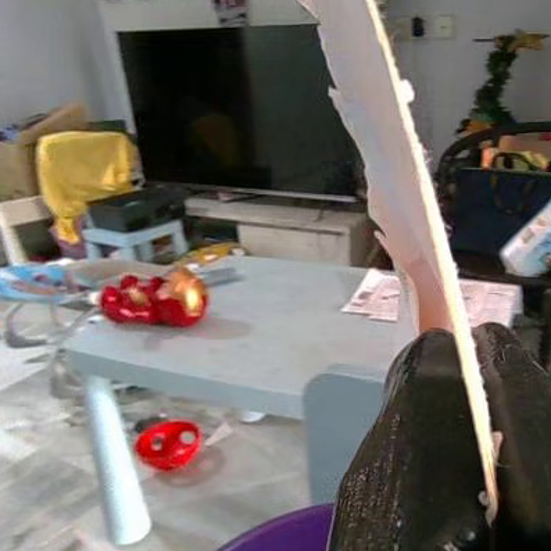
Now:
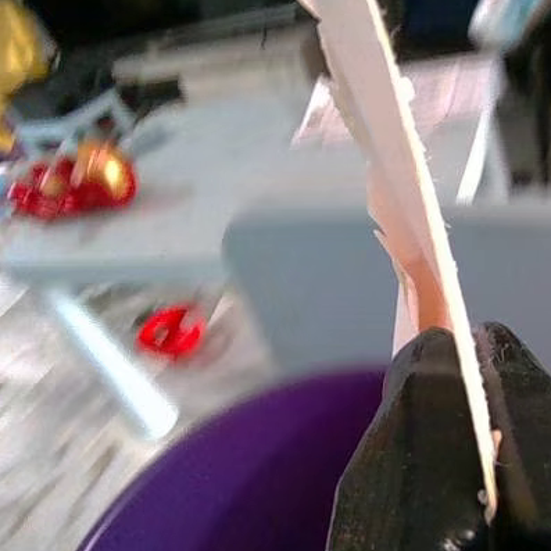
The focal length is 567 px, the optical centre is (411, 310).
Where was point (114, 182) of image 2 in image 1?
[191, 307]
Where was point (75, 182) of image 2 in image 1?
[159, 297]
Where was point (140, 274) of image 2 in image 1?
[189, 387]
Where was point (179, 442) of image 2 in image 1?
[262, 525]
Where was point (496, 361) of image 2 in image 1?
on the gripper
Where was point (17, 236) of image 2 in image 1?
[88, 327]
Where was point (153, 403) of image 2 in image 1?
[136, 509]
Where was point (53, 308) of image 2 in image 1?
[90, 399]
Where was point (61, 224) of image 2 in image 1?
[130, 327]
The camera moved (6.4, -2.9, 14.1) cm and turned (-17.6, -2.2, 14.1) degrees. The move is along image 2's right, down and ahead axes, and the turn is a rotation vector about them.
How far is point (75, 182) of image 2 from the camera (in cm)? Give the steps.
Same point in image 1: (159, 297)
Lens distortion: small
Corrected for the turn = (159, 297) rotated by (17.6, 2.2, -14.1) degrees = (158, 182)
Parallax in x = 158 − 75 = 83 px
Pixels from centre = 158 − 411 = -253 px
Depth = (focal length × move right − pixels from centre × move ahead) / parallax = (567 × 6.4 − (-253) × 14.1) / 83 = (3628.8 − (-3567.3)) / 83 = 7196.1 / 83 = 86.7 cm
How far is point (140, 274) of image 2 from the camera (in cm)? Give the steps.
Same point in image 1: (189, 387)
Lens distortion: small
Corrected for the turn = (189, 387) rotated by (17.6, 2.2, -14.1) degrees = (219, 262)
Parallax in x = 219 − 140 = 79 px
Pixels from centre = 219 − 411 = -192 px
Depth = (focal length × move right − pixels from centre × move ahead) / parallax = (567 × 6.4 − (-192) × 14.1) / 79 = (3628.8 − (-2707.2)) / 79 = 6336 / 79 = 80.2 cm
